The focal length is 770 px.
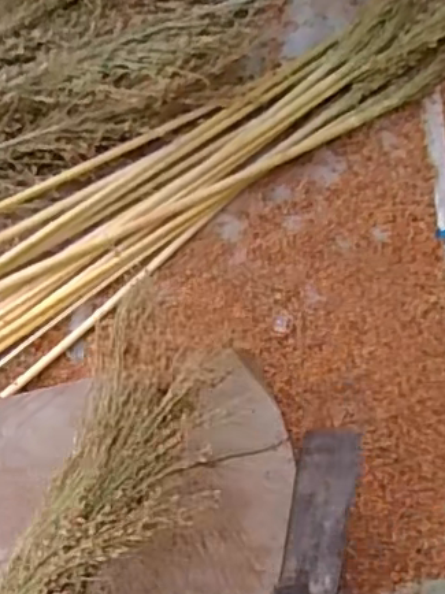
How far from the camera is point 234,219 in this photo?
807 mm

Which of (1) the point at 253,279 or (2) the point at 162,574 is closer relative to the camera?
(2) the point at 162,574

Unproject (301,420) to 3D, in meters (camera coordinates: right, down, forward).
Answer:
(0.077, 0.122, 0.742)

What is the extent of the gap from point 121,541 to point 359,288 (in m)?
0.410

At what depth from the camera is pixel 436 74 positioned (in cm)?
86.9

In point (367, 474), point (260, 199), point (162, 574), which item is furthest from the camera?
point (260, 199)

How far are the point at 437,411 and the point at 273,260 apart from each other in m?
0.225

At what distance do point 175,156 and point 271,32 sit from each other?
0.587ft

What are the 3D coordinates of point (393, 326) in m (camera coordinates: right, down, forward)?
(0.173, 0.034, 0.803)

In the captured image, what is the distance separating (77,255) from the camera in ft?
2.454

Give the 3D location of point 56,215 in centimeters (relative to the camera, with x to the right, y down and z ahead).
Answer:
(-15.8, -7.4, 74.4)

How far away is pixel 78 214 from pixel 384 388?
1.132 ft

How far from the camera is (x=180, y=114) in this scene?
2.622 feet

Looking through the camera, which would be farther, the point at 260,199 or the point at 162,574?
the point at 260,199

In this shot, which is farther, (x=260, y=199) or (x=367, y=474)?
(x=260, y=199)

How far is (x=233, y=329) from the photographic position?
2.526ft

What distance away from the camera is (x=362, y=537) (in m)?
0.725

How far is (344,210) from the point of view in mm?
839

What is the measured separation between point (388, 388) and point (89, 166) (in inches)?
14.31

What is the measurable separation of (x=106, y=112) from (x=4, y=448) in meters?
0.324

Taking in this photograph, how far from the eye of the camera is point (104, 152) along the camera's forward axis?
30.01 inches

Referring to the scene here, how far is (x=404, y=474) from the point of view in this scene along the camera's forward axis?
75.0 cm

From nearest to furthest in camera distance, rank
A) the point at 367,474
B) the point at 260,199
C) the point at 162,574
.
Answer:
the point at 162,574 < the point at 367,474 < the point at 260,199
